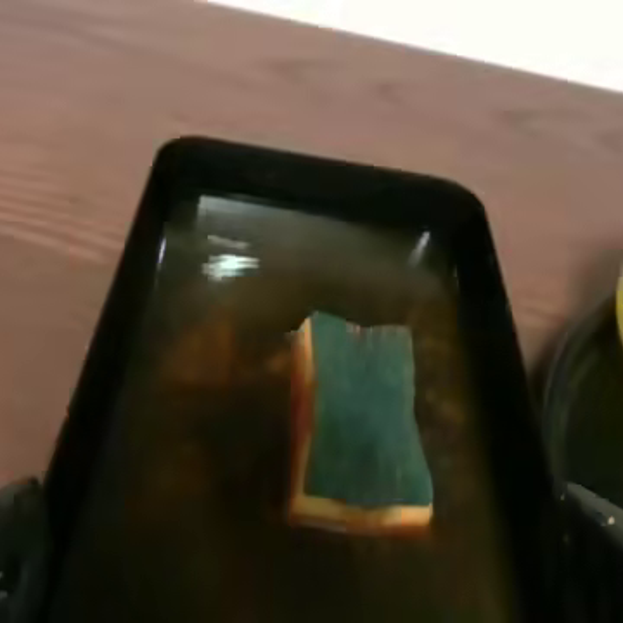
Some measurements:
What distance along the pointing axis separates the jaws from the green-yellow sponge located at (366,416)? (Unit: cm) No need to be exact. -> 12
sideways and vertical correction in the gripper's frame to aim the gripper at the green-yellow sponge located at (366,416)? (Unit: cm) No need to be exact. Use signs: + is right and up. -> 3, -7
